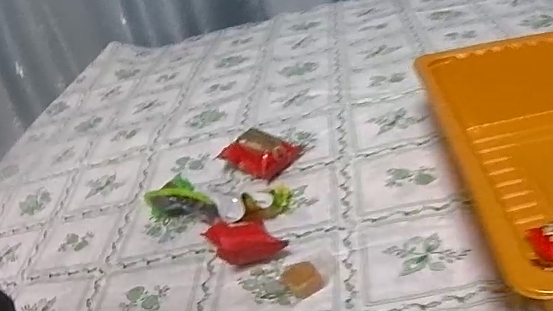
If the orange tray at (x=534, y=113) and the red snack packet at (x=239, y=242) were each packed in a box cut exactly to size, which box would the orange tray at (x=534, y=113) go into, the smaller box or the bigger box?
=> the bigger box
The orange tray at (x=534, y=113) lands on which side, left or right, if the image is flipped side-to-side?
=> left
